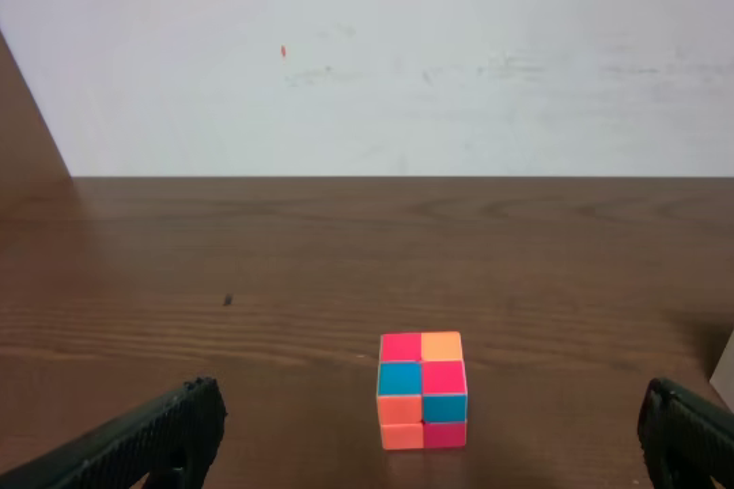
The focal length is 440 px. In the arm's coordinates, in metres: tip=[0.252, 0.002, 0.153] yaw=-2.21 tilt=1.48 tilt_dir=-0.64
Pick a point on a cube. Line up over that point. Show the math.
Cube: pixel (423, 372)
Spot straight below the gripper: below the image
Error right in the image ≈ -0.001 m
Error up in the image ≈ 0.113 m
Image right, in the arm's axes = (cos(yaw), sin(yaw)) = (cos(-2.21), sin(-2.21)) = (-0.597, -0.803)
Image up, in the arm's axes = (-sin(yaw), cos(yaw)) = (0.803, -0.597)
Move = error right × image right + error up × image up = -0.001 × (-0.597, -0.803) + 0.113 × (0.803, -0.597) = (0.091, -0.067) m
New position = tip + move = (0.252, 0.002) + (0.091, -0.067) = (0.343, -0.065) m
Length of the move = √(0.091² + (-0.067)²) = 0.113 m
Lined up to begin with (within 0.02 m)? 0.113 ≥ 0.02, so no
